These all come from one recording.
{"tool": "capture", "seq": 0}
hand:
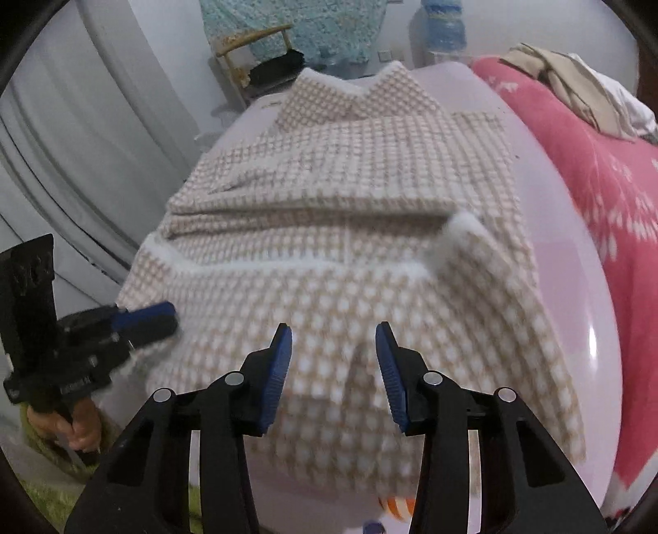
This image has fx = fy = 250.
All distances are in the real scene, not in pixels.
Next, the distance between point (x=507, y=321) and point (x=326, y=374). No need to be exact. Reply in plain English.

I'd say 118mm.

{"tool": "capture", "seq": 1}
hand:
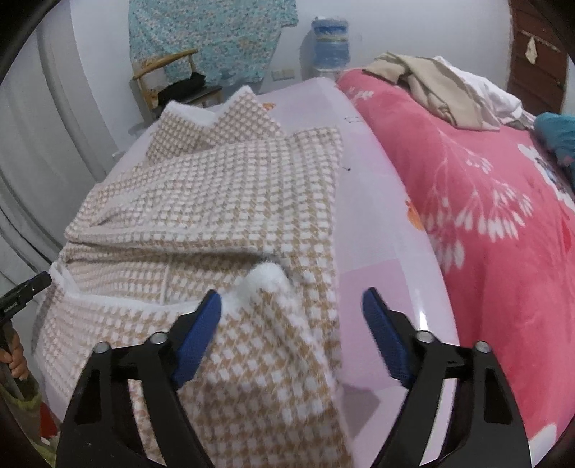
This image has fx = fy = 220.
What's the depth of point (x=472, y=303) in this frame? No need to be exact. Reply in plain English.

That's 132mm.

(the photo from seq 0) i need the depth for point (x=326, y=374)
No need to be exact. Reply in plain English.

Maybe 148mm.

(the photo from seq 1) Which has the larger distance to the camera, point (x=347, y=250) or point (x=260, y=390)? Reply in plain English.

Looks like point (x=347, y=250).

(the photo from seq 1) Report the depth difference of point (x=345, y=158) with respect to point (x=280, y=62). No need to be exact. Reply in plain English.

Looks like -1087mm.

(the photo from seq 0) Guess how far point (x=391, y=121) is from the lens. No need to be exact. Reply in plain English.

It's 268mm away.

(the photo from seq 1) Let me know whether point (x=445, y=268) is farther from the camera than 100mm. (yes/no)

Yes.

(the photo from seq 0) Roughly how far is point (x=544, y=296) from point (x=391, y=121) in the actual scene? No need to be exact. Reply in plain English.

255mm or so.

